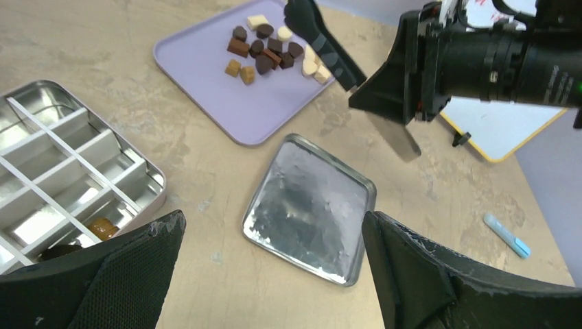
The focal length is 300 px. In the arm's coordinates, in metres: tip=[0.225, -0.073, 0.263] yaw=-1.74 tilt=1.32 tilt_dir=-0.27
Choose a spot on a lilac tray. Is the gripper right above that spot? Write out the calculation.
Lilac tray: at (251, 109)
Going straight down, the gripper lands at: (208, 275)
Error right in the picture ≈ 0.033 m
Error up in the picture ≈ 0.252 m
Picture right, in the arm's axes = (cos(yaw), sin(yaw)) = (cos(-1.74), sin(-1.74)) = (-0.168, -0.986)
Picture up, in the arm's axes = (-sin(yaw), cos(yaw)) = (0.986, -0.168)
Move = error right × picture right + error up × picture up = 0.033 × (-0.168, -0.986) + 0.252 × (0.986, -0.168) = (0.243, -0.075) m
Goal = tip + move = (0.225, -0.073) + (0.243, -0.075) = (0.468, -0.148) m
Distance to move = √(0.243² + (-0.075)²) = 0.254 m
Lined up (within 0.02 m)? 0.254 ≥ 0.02, so no
